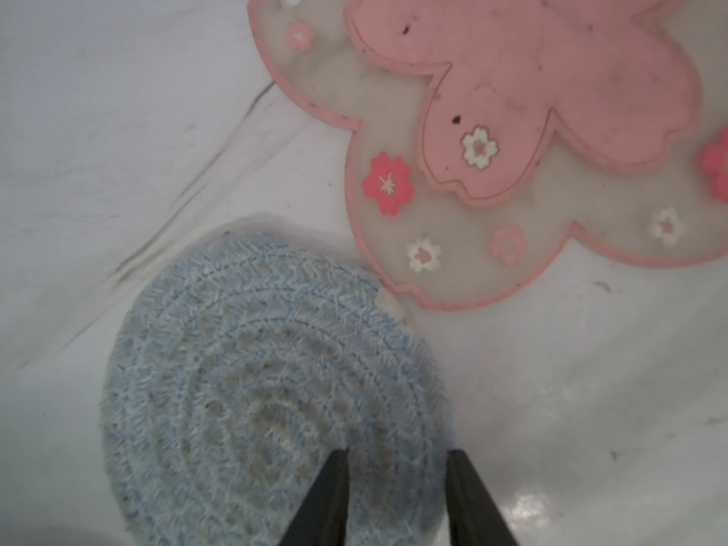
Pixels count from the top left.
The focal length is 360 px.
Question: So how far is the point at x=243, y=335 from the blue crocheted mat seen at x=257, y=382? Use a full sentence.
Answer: The estimated distance from the blue crocheted mat seen at x=257, y=382 to the point at x=243, y=335 is 1.4 centimetres.

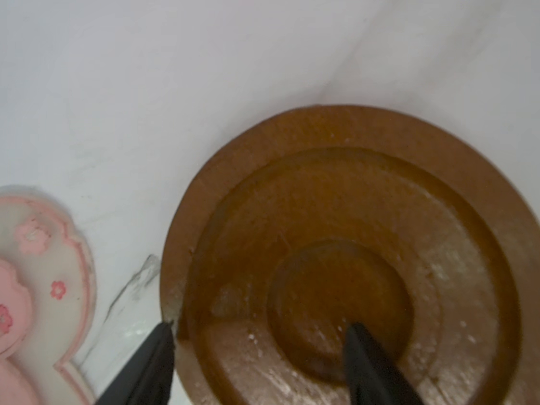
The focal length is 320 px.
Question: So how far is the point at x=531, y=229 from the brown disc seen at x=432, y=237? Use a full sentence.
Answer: The estimated distance from the brown disc seen at x=432, y=237 to the point at x=531, y=229 is 2.3 centimetres.

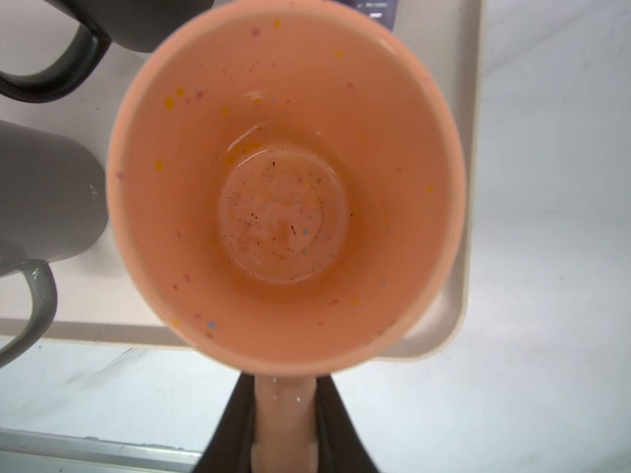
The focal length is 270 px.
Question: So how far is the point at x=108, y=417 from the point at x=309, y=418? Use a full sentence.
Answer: The estimated distance from the point at x=309, y=418 to the point at x=108, y=417 is 20.8 centimetres.

